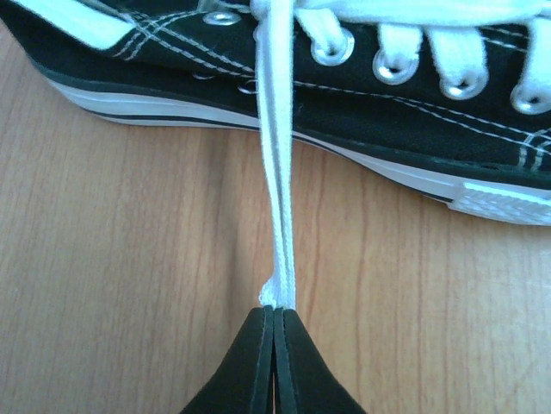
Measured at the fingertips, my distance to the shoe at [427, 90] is 7.5 cm.
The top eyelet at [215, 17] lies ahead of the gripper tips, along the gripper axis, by 3.2 cm.
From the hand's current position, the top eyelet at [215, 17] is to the left.
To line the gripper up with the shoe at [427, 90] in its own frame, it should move 3.8 cm to the right and 6.3 cm up.
